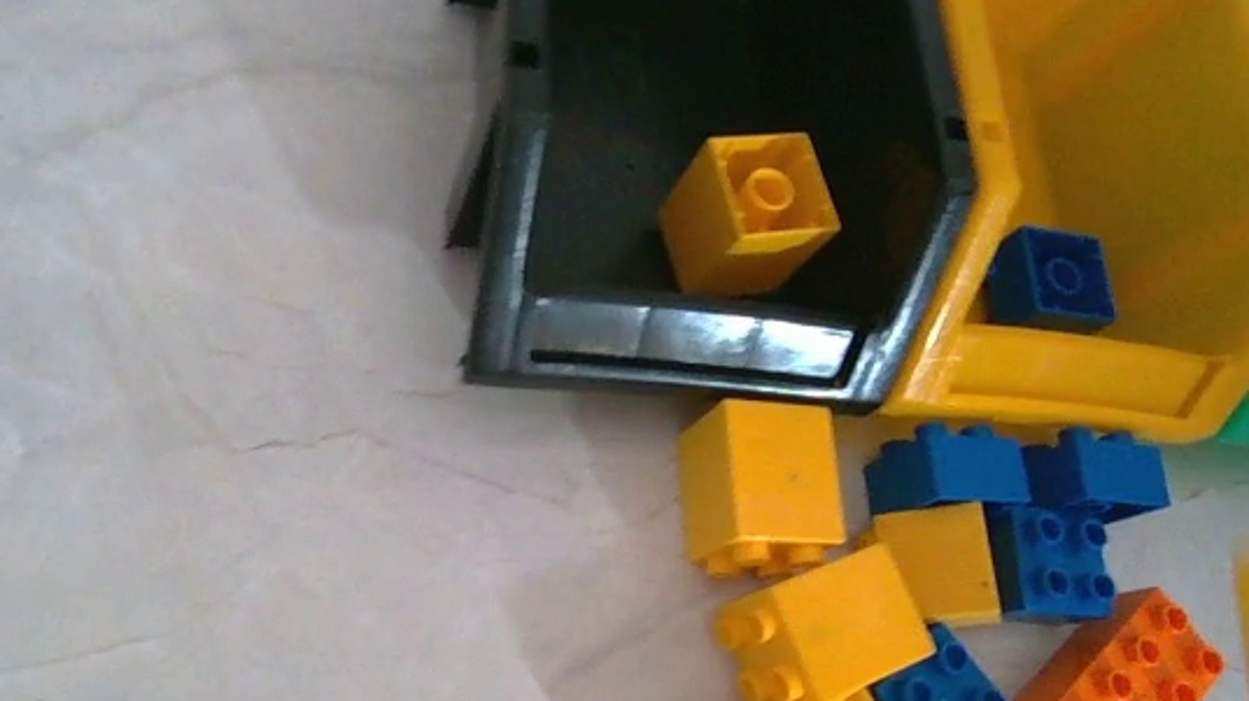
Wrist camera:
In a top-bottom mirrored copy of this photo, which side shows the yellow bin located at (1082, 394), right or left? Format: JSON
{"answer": "right"}
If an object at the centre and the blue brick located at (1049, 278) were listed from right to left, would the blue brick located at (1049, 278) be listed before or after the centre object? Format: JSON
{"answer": "before"}
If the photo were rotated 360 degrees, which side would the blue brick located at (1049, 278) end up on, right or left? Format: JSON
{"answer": "right"}
